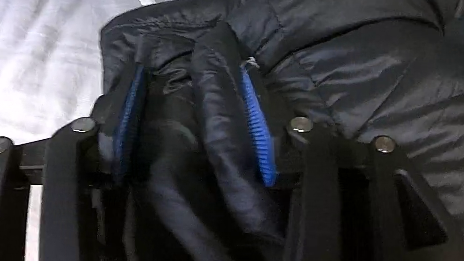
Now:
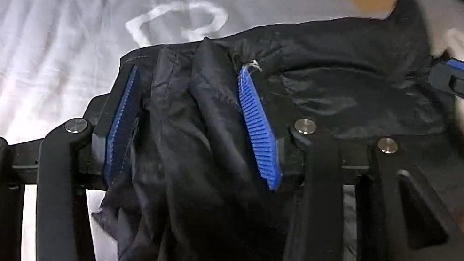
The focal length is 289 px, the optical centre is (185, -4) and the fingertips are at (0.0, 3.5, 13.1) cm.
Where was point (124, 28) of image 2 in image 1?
out of view
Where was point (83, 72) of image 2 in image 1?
[74, 35]
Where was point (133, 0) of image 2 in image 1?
out of view
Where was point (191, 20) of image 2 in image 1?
out of view
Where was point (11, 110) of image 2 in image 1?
out of view
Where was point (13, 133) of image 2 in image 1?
out of view
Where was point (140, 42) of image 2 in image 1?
out of view
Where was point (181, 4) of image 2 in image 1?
out of view
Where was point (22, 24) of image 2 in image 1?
out of view
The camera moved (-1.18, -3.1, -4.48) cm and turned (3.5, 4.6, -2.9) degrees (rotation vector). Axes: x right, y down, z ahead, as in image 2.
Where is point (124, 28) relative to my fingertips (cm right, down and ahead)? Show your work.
In image 1: out of view, so can't triangulate
Depth ≈ 31.1 cm
Right of the camera = (x - centre x) × depth / focal length = (124 - 185) × 31.1 / 289 = -6.6 cm
Down from the camera = (y - centre y) × depth / focal length = (28 - (-4)) × 31.1 / 289 = 3.4 cm
From the fingertips = (right, down, depth) - fingertips = (-6.6, 3.4, 31.1) - (0.0, 3.5, 13.1) = (-6.6, -0.1, 18.0) cm
Would closing now pinch that exact spot? no
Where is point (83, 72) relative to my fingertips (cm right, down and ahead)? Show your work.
In image 1: (74, 35)
Lens distortion: small
Without the rotation = (74, 35) rotated by (-3.5, -4.6, 2.9) degrees = (43, 48)
Shift in x = 43 - 83 = -40 px
Pixels from centre = 43 - 185 = -142 px
Depth = (focal length × move right - pixels from centre × move ahead) / shift = (289 × (-1.18) - (-142) × (-4.48)) / (-40) = (-341.02 - 636.16) / (-40) = -977.18 / (-40) = 24.4 cm
Right of the camera ≈ -9.2 cm
Down from the camera ≈ 6.9 cm
From the fingertips = (right, down, depth) - fingertips = (-9.2, 6.9, 24.4) - (0.0, 3.5, 13.1) = (-9.2, 3.4, 11.3) cm
Would closing now pinch that exact spot? no
